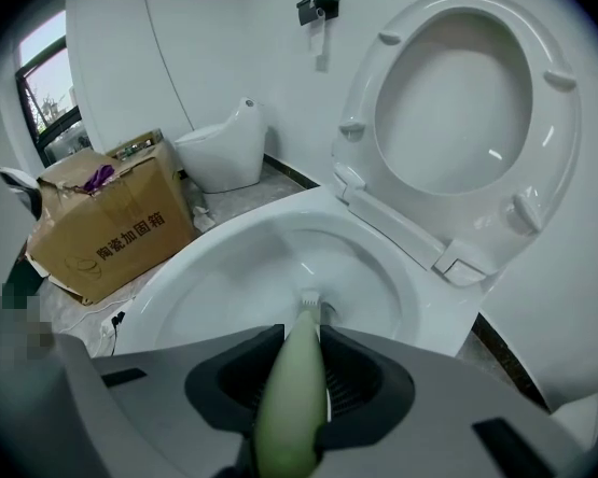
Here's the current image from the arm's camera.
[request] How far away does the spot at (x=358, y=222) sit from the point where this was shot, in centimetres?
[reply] 28.2 cm
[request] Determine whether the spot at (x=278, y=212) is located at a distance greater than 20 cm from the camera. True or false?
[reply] true
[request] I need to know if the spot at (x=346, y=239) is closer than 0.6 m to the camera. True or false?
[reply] true
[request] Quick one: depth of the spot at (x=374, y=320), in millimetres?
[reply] 292 mm
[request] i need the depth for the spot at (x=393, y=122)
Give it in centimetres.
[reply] 22.5 cm
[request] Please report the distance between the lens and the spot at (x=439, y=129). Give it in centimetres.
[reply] 18.3 cm
